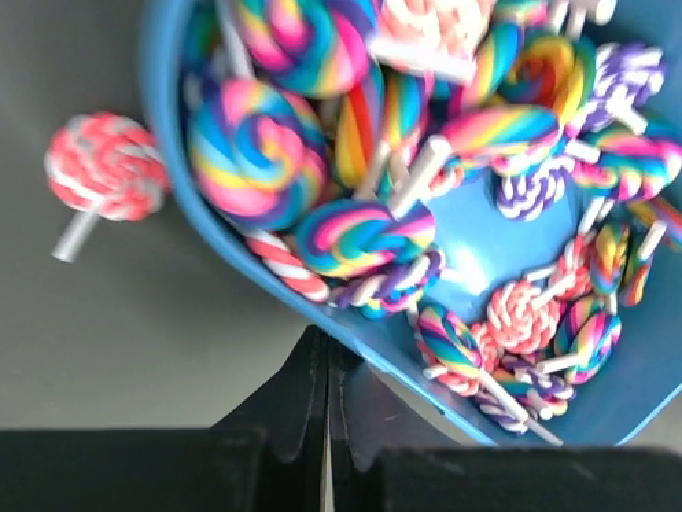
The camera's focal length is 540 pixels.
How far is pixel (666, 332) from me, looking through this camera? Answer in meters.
I'd say 0.175 m.
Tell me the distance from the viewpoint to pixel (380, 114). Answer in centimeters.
9.8 cm or so.
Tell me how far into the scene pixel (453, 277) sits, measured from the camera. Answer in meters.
It's about 0.161 m away.
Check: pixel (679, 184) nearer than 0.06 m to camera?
No.
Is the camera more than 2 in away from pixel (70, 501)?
No.
